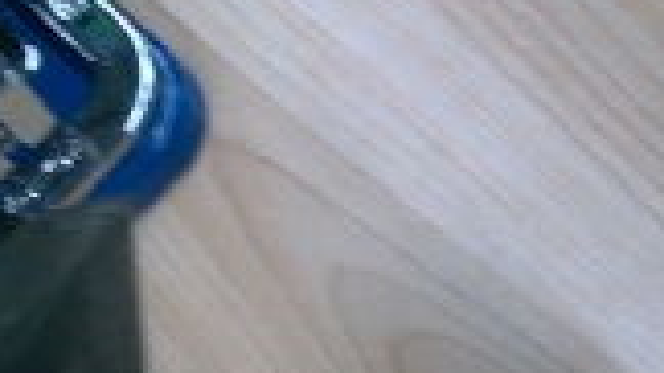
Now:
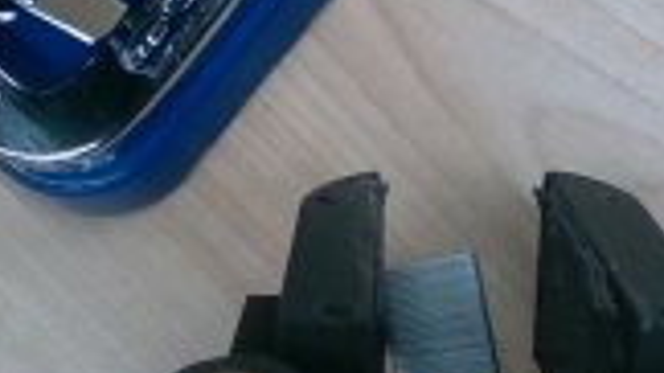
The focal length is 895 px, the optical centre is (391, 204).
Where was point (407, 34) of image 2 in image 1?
[242, 204]
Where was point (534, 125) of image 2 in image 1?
[335, 281]
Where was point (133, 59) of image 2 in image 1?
[16, 205]
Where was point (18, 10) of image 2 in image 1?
out of view
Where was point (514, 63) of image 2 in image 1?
[323, 232]
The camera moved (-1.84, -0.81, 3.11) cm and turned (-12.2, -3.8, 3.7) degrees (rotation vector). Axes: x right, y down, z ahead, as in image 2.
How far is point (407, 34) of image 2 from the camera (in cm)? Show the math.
Match in image 1: (242, 204)
Lens distortion: small
Corrected for the turn = (242, 204) rotated by (12.2, 3.8, -3.7) degrees = (294, 19)
Disparity in x = 294 − 407 = -113 px
Pixels from centre = 294 − 391 = -97 px
Depth = (focal length × move right − pixels from centre × move ahead) ÷ disparity = (895 × (-1.84) − (-97) × 3.11) ÷ (-113) = (-1646.8 − (-301.67)) ÷ (-113) = -1345.13 ÷ (-113) = 11.9 cm
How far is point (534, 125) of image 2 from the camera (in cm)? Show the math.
Match in image 1: (335, 281)
Lens distortion: small
Corrected for the turn = (335, 281) rotated by (12.2, 3.8, -3.7) degrees = (393, 91)
Disparity in x = 393 − 534 = -141 px
Pixels from centre = 393 − 391 = 2 px
Depth = (focal length × move right − pixels from centre × move ahead) ÷ disparity = (895 × (-1.84) − 2 × 3.11) ÷ (-141) = (-1646.8 − 6.22) ÷ (-141) = -1653.02 ÷ (-141) = 11.7 cm
